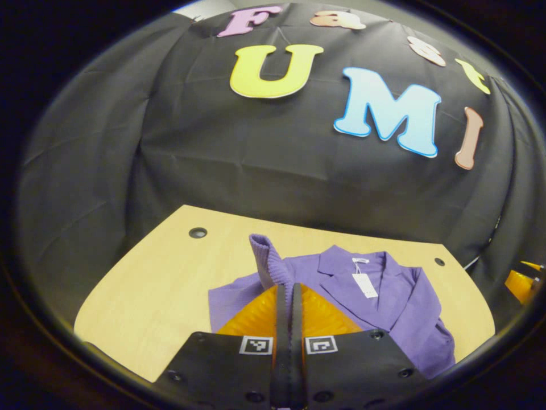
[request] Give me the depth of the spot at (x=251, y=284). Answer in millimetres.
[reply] 337 millimetres
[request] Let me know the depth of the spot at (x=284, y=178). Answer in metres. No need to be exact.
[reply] 0.62 metres
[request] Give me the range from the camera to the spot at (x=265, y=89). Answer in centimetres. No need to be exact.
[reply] 54 centimetres
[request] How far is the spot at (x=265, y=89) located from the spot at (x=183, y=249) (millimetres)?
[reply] 660 millimetres
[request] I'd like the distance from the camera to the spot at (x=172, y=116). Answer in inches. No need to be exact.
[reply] 25 inches
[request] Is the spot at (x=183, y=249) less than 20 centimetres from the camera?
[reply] No
